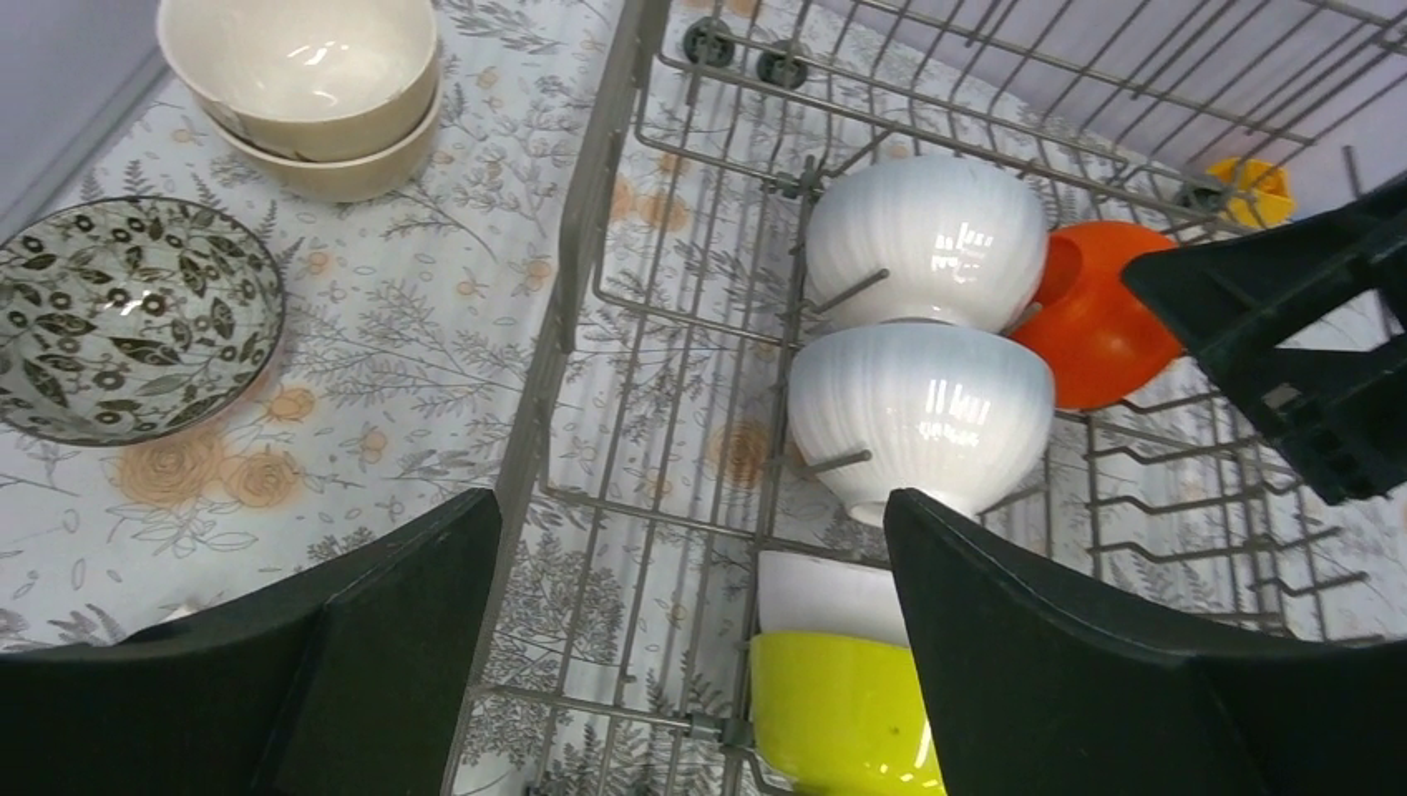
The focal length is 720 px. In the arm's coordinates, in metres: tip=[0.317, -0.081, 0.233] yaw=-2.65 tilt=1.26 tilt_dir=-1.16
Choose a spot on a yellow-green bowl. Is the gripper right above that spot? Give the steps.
Yellow-green bowl: pixel (837, 700)
Spot straight below the gripper: (594, 607)
Gap right in the picture ~ 0.073 m
Gap up in the picture ~ -0.041 m
Picture right, in the arm's axes = (cos(yaw), sin(yaw)) = (cos(-2.65), sin(-2.65)) = (-0.882, -0.472)
Picture up, in the arm's axes = (-sin(yaw), cos(yaw)) = (0.472, -0.882)
Move = gap right * picture right + gap up * picture up = 0.073 * (-0.882, -0.472) + (-0.041) * (0.472, -0.882) = (-0.084, 0.002) m
Target = tip + move = (0.317, -0.081) + (-0.084, 0.002) = (0.233, -0.079) m
Distance to move = sqrt((-0.084)**2 + 0.002**2) = 0.084 m
Lined up (within 0.02 m)? 0.084 >= 0.02, so no
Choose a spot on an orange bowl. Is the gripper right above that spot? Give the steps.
Orange bowl: pixel (1105, 347)
Spot straight below the gripper: (594, 607)
Gap right in the picture ~ 0.246 m
Gap up in the picture ~ 0.127 m
Picture right, in the arm's axes = (cos(yaw), sin(yaw)) = (cos(-2.65), sin(-2.65)) = (-0.882, -0.472)
Picture up, in the arm's axes = (-sin(yaw), cos(yaw)) = (0.472, -0.882)
Move = gap right * picture right + gap up * picture up = 0.246 * (-0.882, -0.472) + 0.127 * (0.472, -0.882) = (-0.157, -0.228) m
Target = tip + move = (0.317, -0.081) + (-0.157, -0.228) = (0.160, -0.309) m
Distance to move = sqrt((-0.157)**2 + (-0.228)**2) = 0.277 m
Lined up (within 0.02 m)? 0.277 >= 0.02, so no
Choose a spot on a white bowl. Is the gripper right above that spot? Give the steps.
White bowl: pixel (929, 216)
Spot straight below the gripper: (594, 607)
Gap right in the picture ~ 0.126 m
Gap up in the picture ~ 0.158 m
Picture right, in the arm's axes = (cos(yaw), sin(yaw)) = (cos(-2.65), sin(-2.65)) = (-0.882, -0.472)
Picture up, in the arm's axes = (-sin(yaw), cos(yaw)) = (0.472, -0.882)
Move = gap right * picture right + gap up * picture up = 0.126 * (-0.882, -0.472) + 0.158 * (0.472, -0.882) = (-0.037, -0.199) m
Target = tip + move = (0.317, -0.081) + (-0.037, -0.199) = (0.280, -0.280) m
Distance to move = sqrt((-0.037)**2 + (-0.199)**2) = 0.202 m
Lined up (within 0.02 m)? 0.202 >= 0.02, so no
